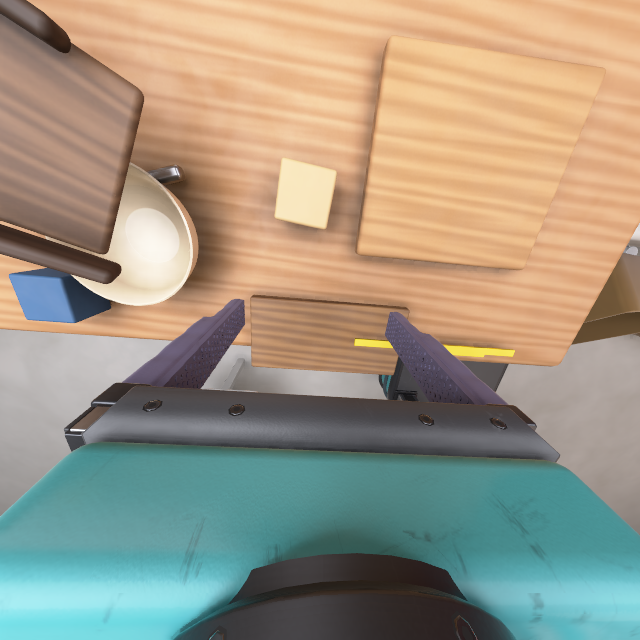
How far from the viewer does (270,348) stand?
0.995 feet

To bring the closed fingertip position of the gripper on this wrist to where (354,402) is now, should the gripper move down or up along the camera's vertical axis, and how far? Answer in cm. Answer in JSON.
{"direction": "down", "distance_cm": 2.9}

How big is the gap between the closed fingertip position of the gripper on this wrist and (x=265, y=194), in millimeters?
151

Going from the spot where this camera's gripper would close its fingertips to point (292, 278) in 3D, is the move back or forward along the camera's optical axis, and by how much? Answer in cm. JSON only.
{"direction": "forward", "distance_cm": 7.5}

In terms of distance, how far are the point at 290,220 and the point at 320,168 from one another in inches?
1.96

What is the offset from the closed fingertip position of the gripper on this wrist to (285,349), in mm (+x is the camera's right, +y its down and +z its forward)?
(-43, 41, 96)

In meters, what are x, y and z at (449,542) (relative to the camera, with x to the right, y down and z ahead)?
(0.024, 0.041, 0.043)

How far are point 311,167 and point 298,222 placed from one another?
4.5 cm

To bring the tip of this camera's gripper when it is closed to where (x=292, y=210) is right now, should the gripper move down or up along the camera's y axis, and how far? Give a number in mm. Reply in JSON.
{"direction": "up", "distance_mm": 98}

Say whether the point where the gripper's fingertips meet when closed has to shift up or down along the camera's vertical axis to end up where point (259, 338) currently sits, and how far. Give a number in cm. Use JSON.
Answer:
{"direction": "down", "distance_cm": 2.6}

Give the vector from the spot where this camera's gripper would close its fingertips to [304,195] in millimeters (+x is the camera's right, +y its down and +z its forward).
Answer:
(-12, -110, -2)

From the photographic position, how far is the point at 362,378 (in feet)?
4.30

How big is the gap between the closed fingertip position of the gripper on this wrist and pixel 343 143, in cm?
18.1

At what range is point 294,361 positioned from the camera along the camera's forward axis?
1.023 feet

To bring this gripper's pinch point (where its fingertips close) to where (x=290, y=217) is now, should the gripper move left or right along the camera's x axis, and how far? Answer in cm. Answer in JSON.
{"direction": "left", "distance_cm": 2.5}

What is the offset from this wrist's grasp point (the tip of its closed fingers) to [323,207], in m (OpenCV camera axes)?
(0.006, -0.101, 0.002)

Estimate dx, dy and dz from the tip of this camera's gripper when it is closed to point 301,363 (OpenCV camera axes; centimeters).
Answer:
(-2.3, 6.1, 10.5)

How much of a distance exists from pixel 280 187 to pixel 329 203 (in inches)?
1.78

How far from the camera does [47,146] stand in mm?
134

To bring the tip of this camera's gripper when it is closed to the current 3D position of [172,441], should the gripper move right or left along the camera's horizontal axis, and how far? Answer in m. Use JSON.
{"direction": "left", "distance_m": 0.035}
